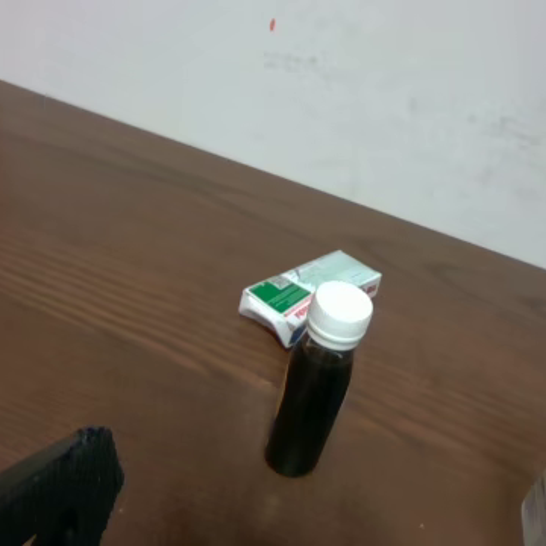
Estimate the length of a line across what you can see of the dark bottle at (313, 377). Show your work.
Real size ≈ 3.2 cm
Opposite edges: (286, 369), (346, 388)
Size in the image = √((346 − 286)² + (388 − 369)²) = 63 px
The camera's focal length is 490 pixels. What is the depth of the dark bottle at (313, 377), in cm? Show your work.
Depth = focal length × real size ÷ size in the image = 490 × 3.2 ÷ 63 = 24.9 cm
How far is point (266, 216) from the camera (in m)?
0.530
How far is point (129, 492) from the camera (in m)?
0.244
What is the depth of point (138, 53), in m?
0.585
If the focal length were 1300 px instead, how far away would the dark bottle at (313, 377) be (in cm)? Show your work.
Depth = focal length × real size ÷ size in the image = 1300 × 3.2 ÷ 63 = 66.0 cm
